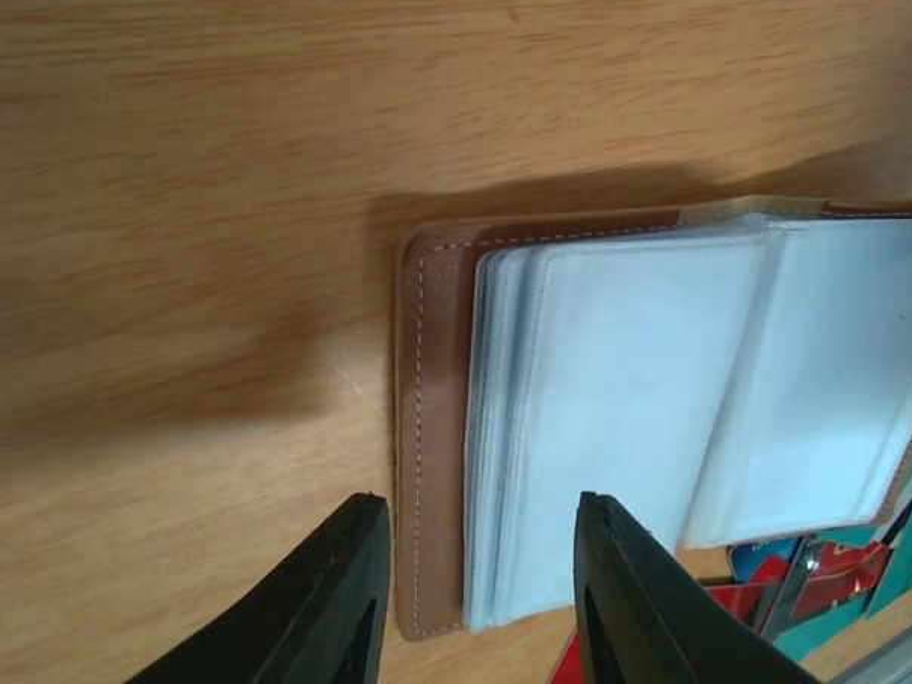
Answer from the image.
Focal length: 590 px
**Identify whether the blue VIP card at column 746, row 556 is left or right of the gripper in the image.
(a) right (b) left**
a

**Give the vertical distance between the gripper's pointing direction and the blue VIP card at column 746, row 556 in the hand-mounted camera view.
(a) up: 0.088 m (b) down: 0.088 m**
b

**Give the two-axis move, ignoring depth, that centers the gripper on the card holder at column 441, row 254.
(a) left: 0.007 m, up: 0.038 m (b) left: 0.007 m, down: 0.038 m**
a

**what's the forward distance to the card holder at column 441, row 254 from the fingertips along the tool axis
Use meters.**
0.023 m

